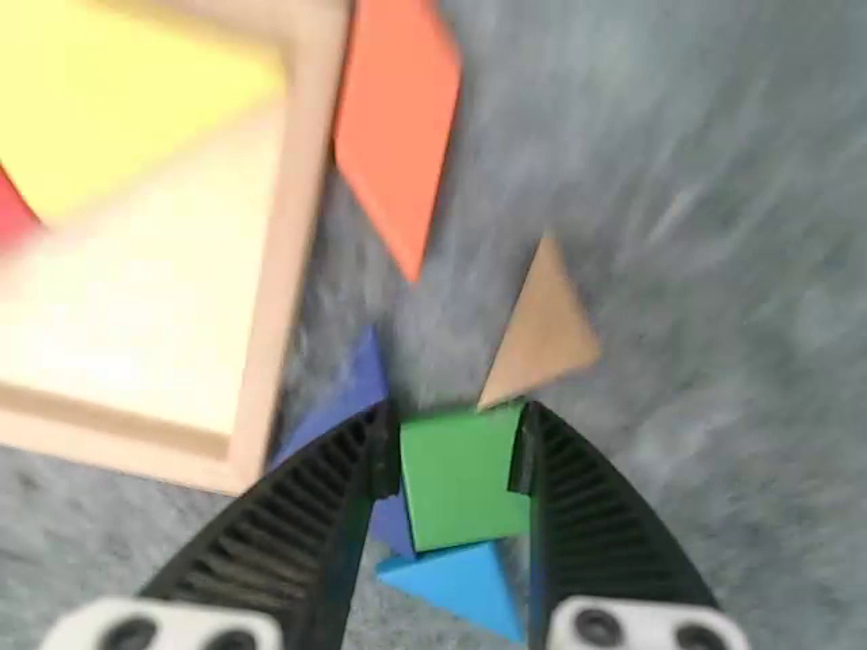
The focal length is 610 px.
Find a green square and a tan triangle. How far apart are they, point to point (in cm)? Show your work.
Green square: pixel (461, 477), depth ≈ 16.4 cm
Tan triangle: pixel (545, 332), depth ≈ 15.7 cm
Difference across the image ≈ 4.4 cm
Depth difference = 16.4 − 15.7 = 0.7 cm
Total distance = √(difference across the image² + depth difference²) = √(4.4² + 0.7²) = 4.5 cm
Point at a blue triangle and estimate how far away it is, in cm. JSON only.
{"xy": [461, 587], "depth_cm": 16.8}
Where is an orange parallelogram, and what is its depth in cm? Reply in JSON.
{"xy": [396, 129], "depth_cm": 14.2}
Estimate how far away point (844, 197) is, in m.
0.154
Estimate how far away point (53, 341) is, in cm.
16.2
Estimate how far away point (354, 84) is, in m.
0.140
